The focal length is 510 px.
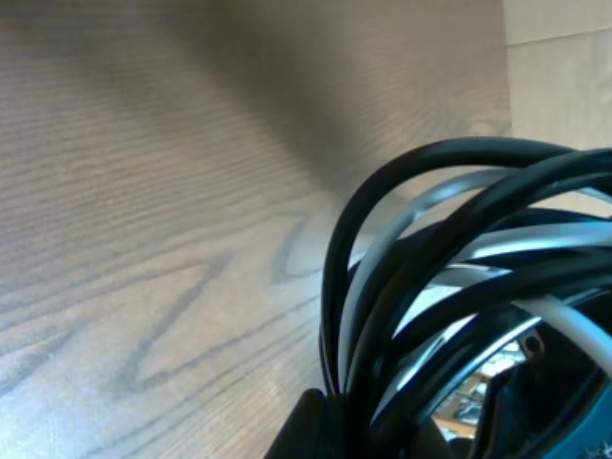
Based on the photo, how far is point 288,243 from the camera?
415 millimetres

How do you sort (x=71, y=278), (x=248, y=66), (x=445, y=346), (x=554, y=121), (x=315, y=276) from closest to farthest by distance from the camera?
1. (x=445, y=346)
2. (x=71, y=278)
3. (x=248, y=66)
4. (x=315, y=276)
5. (x=554, y=121)

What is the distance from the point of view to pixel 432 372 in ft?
0.290

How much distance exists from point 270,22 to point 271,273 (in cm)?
19.0

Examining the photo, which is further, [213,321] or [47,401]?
[213,321]

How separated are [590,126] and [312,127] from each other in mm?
531

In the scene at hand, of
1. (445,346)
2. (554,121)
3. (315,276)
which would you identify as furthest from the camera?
(554,121)

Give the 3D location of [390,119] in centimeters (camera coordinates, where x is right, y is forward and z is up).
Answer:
(8.8, 52.3, 11.4)

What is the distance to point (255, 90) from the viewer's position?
38.3 cm

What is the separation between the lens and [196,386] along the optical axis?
0.352 m

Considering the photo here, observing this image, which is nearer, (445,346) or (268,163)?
(445,346)

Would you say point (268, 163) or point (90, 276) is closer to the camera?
point (90, 276)

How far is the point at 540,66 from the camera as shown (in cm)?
75.4

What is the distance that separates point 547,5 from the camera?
72.3 centimetres

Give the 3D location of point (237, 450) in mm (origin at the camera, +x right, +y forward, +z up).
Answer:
(-50, 381, -164)

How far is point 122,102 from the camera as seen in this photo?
30.6 cm

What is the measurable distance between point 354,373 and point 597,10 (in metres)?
0.796

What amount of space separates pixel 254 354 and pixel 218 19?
0.790 feet

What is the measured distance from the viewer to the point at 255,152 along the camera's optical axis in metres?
0.385

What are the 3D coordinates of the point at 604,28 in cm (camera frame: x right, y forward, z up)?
(42.8, 68.7, 28.9)

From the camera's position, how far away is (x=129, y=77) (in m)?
0.308

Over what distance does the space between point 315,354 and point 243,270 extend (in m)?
0.116

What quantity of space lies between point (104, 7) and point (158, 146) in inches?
3.17
